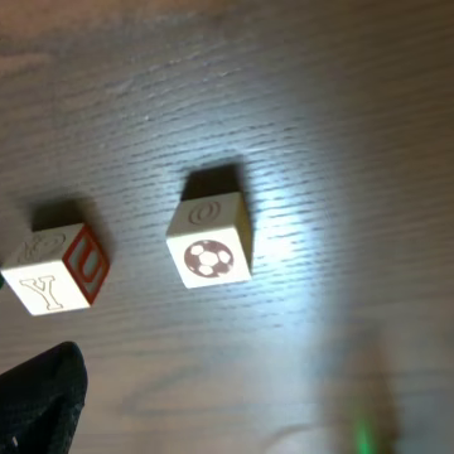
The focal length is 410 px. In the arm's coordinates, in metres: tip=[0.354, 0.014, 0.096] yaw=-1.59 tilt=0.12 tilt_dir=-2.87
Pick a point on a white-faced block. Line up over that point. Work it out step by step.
White-faced block: at (209, 235)
Spot straight below the gripper: (273, 180)
Gap right in the image ≈ -0.027 m
Gap up in the image ≈ -0.011 m
Image right, in the arm's axes = (cos(yaw), sin(yaw)) = (cos(-1.59), sin(-1.59)) = (-0.019, -1.000)
Image up, in the arm's axes = (-sin(yaw), cos(yaw)) = (1.000, -0.019)
Move = gap right · image right + gap up · image up = -0.027 · (-0.019, -1.000) + (-0.011) · (1.000, -0.019) = (-0.010, 0.027) m
New position = tip + move = (0.354, 0.014) + (-0.010, 0.027) = (0.344, 0.041) m
Distance to move = √((-0.010)² + 0.027²) = 0.029 m
Lined up before the move (within 0.02 m)? 0.029 ≥ 0.02, so no
